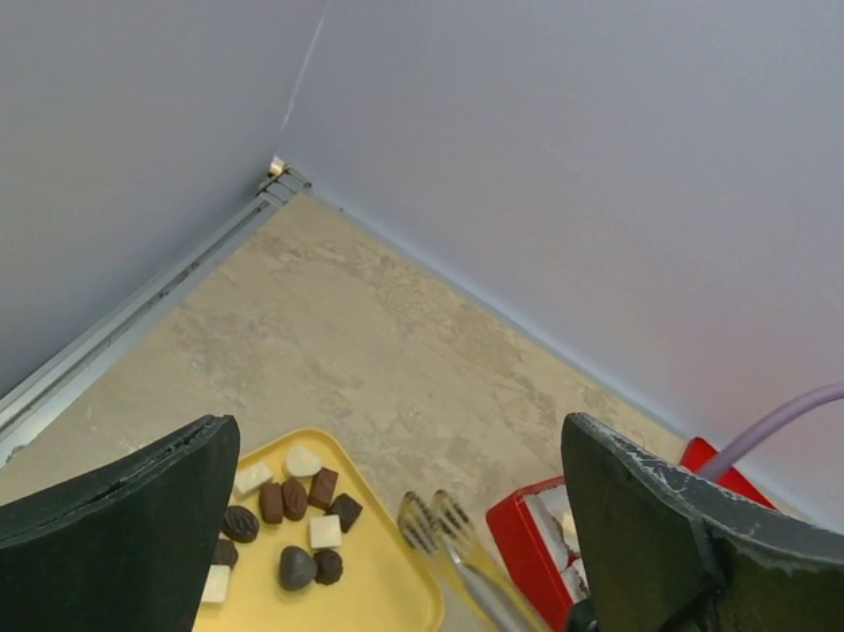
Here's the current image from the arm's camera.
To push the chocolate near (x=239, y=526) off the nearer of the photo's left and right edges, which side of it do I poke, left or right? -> right
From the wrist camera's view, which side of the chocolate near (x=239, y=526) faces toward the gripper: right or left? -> right
